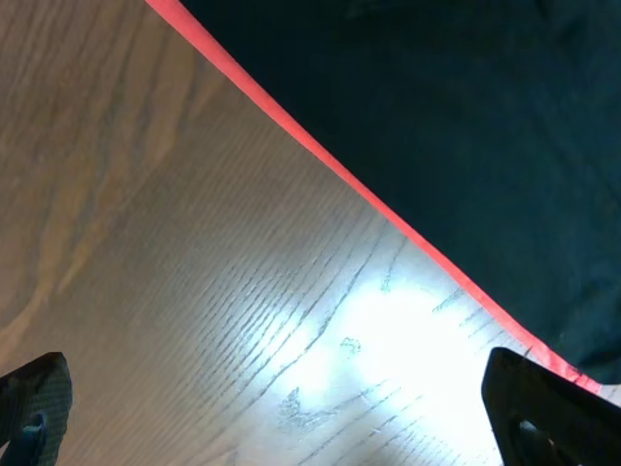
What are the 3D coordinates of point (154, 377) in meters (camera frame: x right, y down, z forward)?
(-0.118, 0.109, 0.307)

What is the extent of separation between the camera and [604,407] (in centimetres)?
7.1

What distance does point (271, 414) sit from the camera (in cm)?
32.6

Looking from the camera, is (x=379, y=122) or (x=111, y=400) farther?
(x=111, y=400)

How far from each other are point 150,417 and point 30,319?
0.117 metres

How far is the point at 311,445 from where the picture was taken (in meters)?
0.337

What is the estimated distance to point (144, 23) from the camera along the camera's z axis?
0.791 ft

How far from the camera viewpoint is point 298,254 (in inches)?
11.49

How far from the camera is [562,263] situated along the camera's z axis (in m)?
0.307

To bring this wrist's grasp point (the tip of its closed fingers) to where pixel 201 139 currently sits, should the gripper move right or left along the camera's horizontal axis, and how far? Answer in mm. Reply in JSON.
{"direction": "left", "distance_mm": 61}

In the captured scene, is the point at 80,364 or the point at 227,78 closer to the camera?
the point at 227,78

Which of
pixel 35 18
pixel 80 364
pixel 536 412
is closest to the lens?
pixel 536 412

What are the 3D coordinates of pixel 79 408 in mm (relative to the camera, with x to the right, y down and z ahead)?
(-178, 136, 308)

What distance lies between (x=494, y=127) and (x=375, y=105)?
0.078m

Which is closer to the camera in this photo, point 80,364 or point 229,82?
point 229,82

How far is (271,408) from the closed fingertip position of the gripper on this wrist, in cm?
25.2

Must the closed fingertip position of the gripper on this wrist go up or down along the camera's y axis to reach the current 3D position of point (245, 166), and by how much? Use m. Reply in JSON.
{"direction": "up", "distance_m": 0.078}

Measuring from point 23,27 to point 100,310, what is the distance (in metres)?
0.187

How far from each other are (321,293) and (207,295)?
0.266 feet

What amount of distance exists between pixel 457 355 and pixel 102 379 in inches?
10.57

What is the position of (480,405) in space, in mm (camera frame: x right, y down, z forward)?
(133, 136, 342)

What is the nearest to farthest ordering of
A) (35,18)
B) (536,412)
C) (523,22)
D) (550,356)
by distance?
1. (536,412)
2. (35,18)
3. (523,22)
4. (550,356)

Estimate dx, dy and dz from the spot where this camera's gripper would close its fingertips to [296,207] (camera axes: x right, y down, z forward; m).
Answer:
(-0.001, -0.051, 0.188)

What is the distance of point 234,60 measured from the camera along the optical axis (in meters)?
0.249

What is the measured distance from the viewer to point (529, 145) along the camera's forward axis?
28.1 cm

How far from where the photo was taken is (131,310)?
29.0 centimetres
